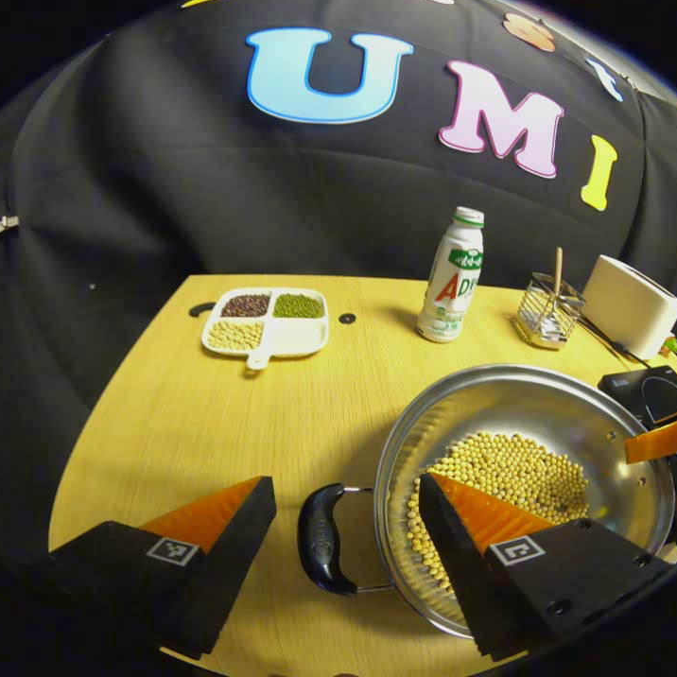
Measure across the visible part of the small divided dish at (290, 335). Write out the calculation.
Real size: about 15.9 cm
Opposite edges: (203, 328), (328, 328)
Size in the image = 328 - 203 = 125 px
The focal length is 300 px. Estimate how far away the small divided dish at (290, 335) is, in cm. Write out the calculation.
Distance from the camera = focal length * real size / size in the image = 300 * 15.9 / 125 = 38.2 cm
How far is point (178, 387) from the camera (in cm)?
28.3
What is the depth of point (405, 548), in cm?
16.0
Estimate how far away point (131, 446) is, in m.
0.21
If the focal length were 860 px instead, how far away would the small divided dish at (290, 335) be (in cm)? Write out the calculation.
Distance from the camera = focal length * real size / size in the image = 860 * 15.9 / 125 = 109.4 cm
